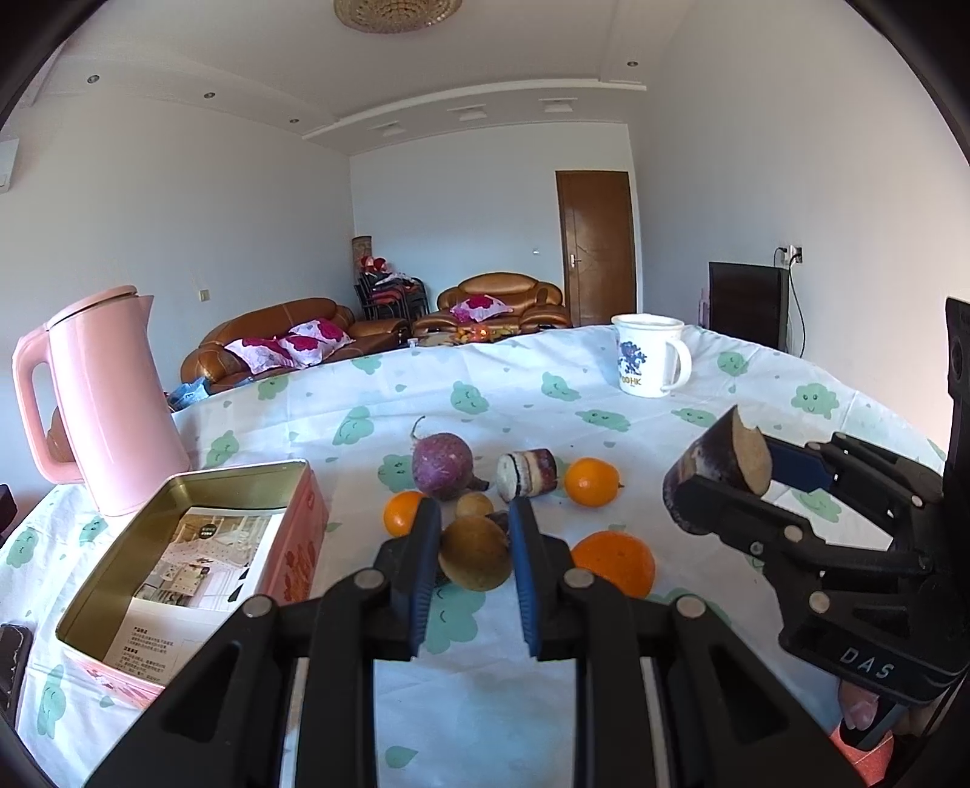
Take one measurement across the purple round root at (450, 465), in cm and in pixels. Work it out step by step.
Actual size ≈ 4.6 cm
Edges: (413, 477), (473, 458)
Apparent size = √((473 − 413)² + (477 − 458)²) = 63 px
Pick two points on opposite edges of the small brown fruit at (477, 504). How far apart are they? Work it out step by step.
Actual size ≈ 2.5 cm
Edges: (455, 505), (493, 504)
Apparent size = √((493 − 455)² + (505 − 504)²) = 38 px
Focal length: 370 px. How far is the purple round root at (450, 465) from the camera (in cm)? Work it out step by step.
Depth = focal length × actual size / apparent size = 370 × 4.6 / 63 = 27.0 cm
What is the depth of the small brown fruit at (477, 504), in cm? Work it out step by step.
Depth = focal length × actual size / apparent size = 370 × 2.5 / 38 = 24.3 cm
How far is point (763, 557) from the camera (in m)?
0.085
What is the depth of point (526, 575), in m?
0.083
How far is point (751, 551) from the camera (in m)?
0.089
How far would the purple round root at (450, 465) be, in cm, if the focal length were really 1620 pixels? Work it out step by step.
Depth = focal length × actual size / apparent size = 1620 × 4.6 / 63 = 118.3 cm
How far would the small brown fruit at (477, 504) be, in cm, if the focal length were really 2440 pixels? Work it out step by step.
Depth = focal length × actual size / apparent size = 2440 × 2.5 / 38 = 160.5 cm
